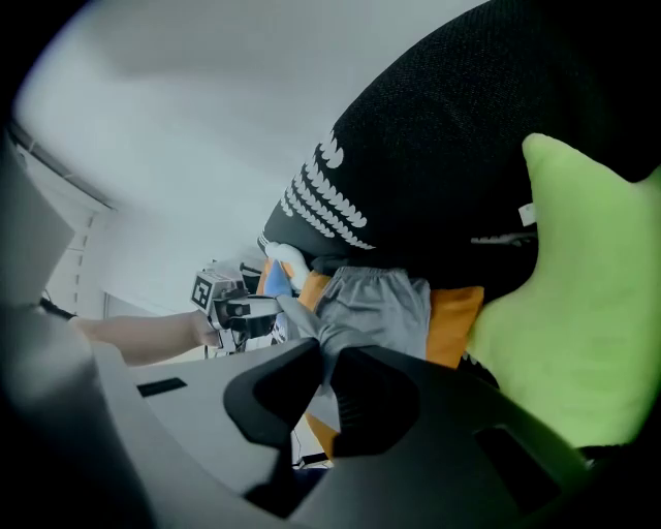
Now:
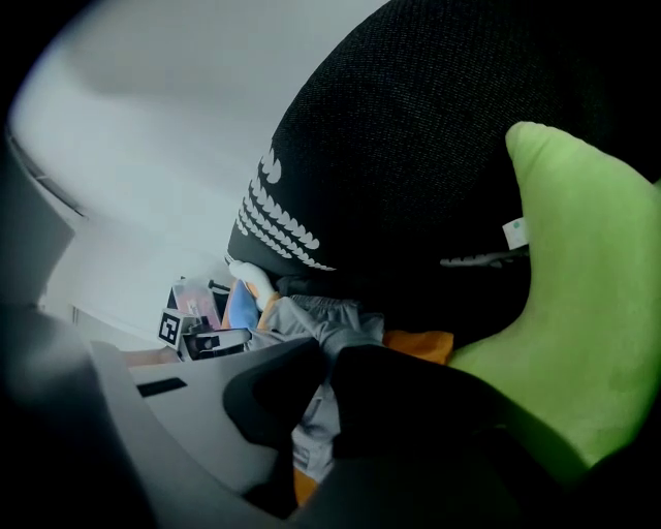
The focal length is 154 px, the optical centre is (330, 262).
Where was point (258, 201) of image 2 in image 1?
[313, 184]
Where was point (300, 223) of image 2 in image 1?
[351, 203]
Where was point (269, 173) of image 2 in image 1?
[329, 159]
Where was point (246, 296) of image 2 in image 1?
[281, 274]
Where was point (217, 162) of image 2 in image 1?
[271, 148]
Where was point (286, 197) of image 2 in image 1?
[343, 181]
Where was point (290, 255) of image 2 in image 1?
[333, 234]
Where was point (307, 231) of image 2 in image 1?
[356, 211]
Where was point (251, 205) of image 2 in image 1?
[303, 187]
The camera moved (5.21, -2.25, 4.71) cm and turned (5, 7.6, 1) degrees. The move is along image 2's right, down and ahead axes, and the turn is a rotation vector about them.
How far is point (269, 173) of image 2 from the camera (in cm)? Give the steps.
Same point in image 1: (329, 159)
Lens distortion: too large to triangulate
Estimated depth ≈ 19.6 cm
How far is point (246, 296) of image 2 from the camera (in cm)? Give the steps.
Same point in image 1: (281, 274)
Lens distortion: too large to triangulate
Estimated depth ≈ 68.5 cm
